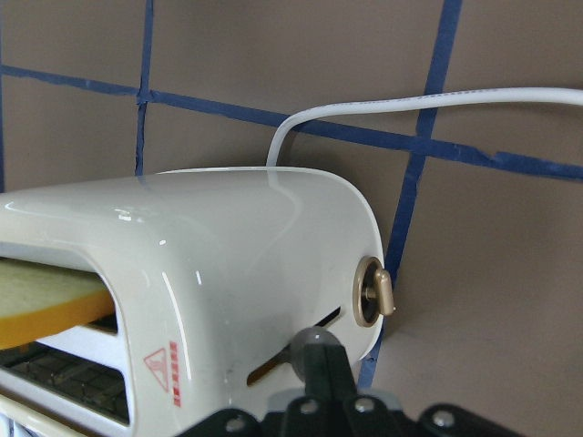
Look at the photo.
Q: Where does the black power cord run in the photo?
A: The cord is white, not black, and it runs from behind the appliance towards the right edge.
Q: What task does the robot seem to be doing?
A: Making toast with a toaster
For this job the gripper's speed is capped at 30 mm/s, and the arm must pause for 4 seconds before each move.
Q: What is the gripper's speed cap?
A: The gripper's speed is capped at 30 mm/s.
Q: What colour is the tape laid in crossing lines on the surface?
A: Blue
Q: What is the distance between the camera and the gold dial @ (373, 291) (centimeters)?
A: 23.1
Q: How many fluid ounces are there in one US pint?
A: 16 US fluid ounces
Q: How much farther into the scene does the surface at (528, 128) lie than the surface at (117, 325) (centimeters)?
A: 5.4
